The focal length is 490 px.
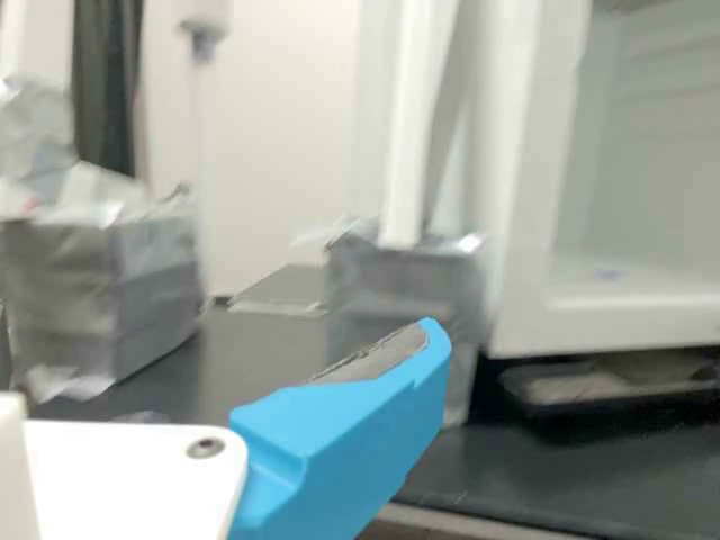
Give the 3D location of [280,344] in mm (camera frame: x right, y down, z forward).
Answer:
(-73, 65, 424)

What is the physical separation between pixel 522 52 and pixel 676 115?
31.8 centimetres

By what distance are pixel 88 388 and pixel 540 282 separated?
31.0cm

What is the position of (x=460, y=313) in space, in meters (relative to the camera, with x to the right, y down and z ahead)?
(0.058, 0.026, 0.297)

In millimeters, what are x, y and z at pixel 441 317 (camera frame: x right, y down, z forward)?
(47, 29, 298)

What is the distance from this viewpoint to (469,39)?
1.133ft

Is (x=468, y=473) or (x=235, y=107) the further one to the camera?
(x=235, y=107)

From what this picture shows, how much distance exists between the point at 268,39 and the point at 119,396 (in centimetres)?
77.7

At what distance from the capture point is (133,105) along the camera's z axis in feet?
3.184

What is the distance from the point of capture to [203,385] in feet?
1.141

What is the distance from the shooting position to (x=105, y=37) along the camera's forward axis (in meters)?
0.933

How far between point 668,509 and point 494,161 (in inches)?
8.45

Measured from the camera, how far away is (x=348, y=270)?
0.289 m

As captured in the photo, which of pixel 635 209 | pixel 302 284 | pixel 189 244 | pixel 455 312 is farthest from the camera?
pixel 302 284

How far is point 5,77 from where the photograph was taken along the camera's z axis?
32.2 centimetres

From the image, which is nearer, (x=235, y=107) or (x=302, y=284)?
(x=302, y=284)

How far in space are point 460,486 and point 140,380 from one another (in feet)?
0.759

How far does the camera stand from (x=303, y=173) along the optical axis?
94.4 centimetres

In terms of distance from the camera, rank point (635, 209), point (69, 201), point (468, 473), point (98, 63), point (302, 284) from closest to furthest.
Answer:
point (468, 473) < point (69, 201) < point (635, 209) < point (302, 284) < point (98, 63)

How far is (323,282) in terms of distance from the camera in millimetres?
637

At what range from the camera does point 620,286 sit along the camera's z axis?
0.399 m

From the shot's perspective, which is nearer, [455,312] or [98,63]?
[455,312]

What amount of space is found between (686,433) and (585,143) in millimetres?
400
